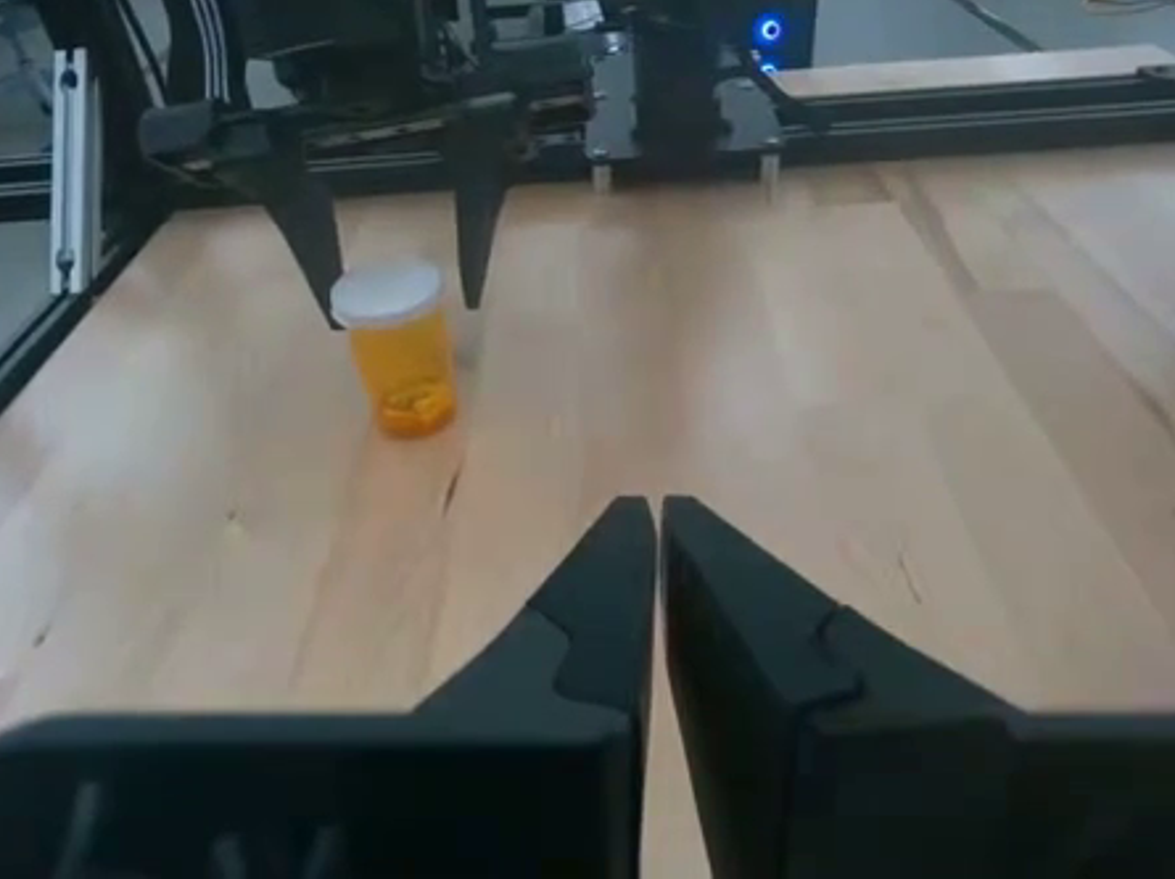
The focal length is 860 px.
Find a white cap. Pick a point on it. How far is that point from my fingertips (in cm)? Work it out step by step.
Where the fingertips would meet: pixel (666, 548), depth ~ 10.9 cm
White cap: pixel (386, 294), depth ~ 33.8 cm
Forward = object depth - fingertip depth = 33.8 - 10.9 = 22.9 cm
Right of the fingertips ~ -8.8 cm
Down from the fingertips ~ -6.1 cm
Distance = sqrt(forward**2 + right**2 + down**2) = sqrt(22.9**2 + (-8.8)**2 + (-6.1)**2) = 25.3 cm
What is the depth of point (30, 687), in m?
0.280
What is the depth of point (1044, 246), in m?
0.450
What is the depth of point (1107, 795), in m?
0.034
